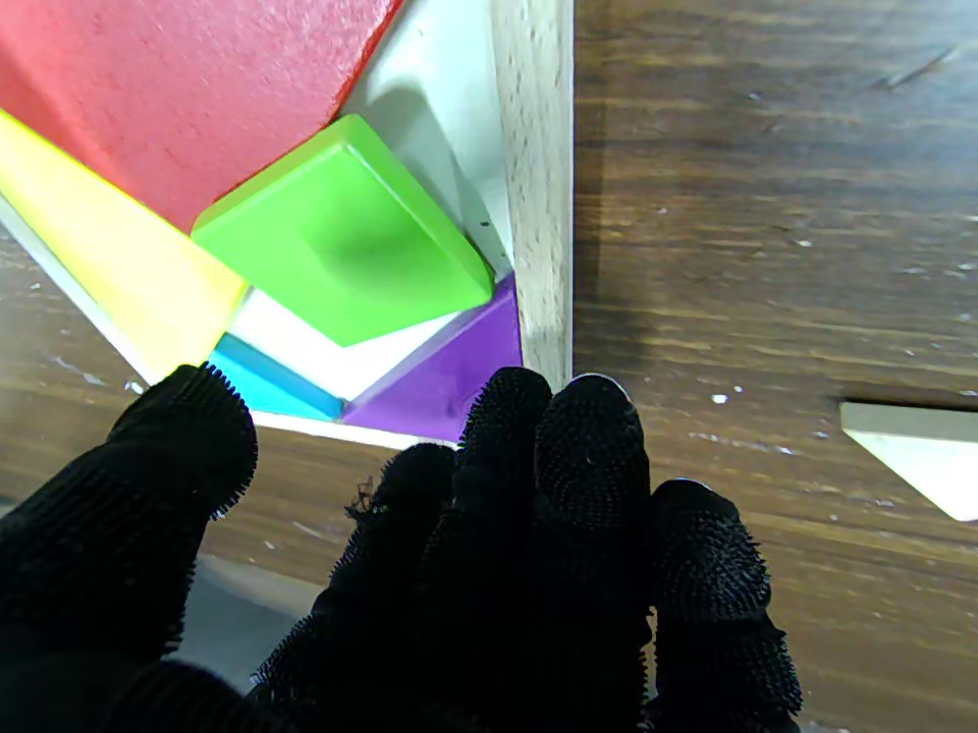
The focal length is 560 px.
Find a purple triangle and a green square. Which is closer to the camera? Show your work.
Purple triangle: at (419, 400), depth ≈ 17.1 cm
Green square: at (332, 230), depth ≈ 11.8 cm
Compare the depths: 11.8 < 17.1
Closer to the camera: green square
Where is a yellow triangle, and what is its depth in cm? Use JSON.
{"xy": [165, 291], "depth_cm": 16.1}
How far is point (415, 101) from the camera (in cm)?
9.8
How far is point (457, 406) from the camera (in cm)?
16.9
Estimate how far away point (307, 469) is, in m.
0.267
